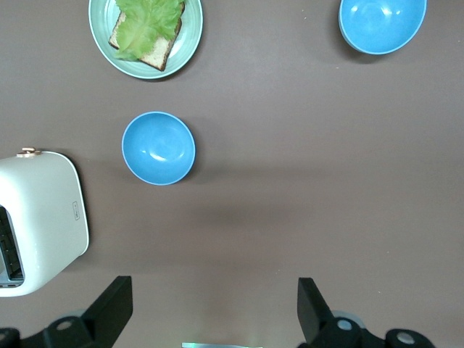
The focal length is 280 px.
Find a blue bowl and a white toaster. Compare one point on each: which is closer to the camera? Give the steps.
Blue bowl: pixel (158, 143), depth ≈ 55.5 cm
White toaster: pixel (44, 230), depth ≈ 46.4 cm
Comparison: 46.4 < 55.5
Closer: white toaster
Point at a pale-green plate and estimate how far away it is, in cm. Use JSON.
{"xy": [104, 11], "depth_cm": 49.8}
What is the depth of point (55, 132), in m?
0.562
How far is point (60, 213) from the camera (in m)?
0.508
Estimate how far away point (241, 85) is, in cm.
52.9
